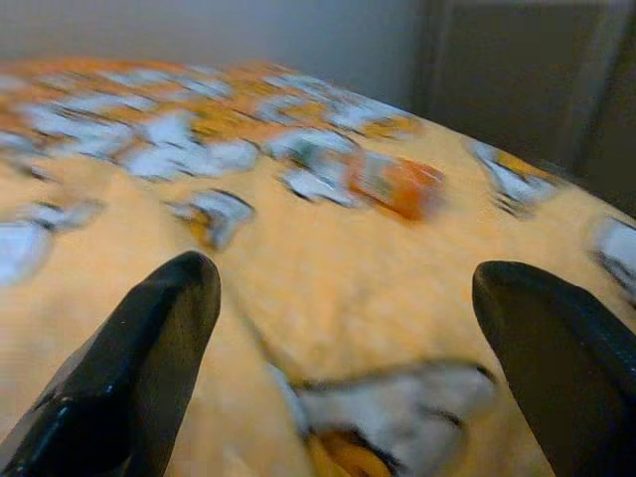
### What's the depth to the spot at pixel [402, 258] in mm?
about 359mm

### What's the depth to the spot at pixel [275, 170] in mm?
about 495mm

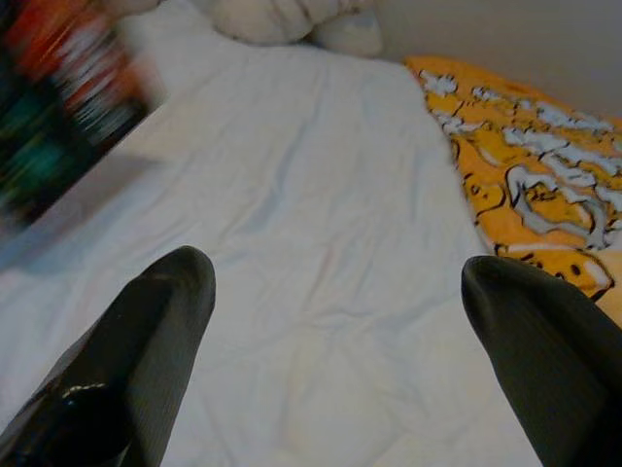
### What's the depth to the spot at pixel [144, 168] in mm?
about 452mm

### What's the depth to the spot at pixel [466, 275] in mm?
about 102mm

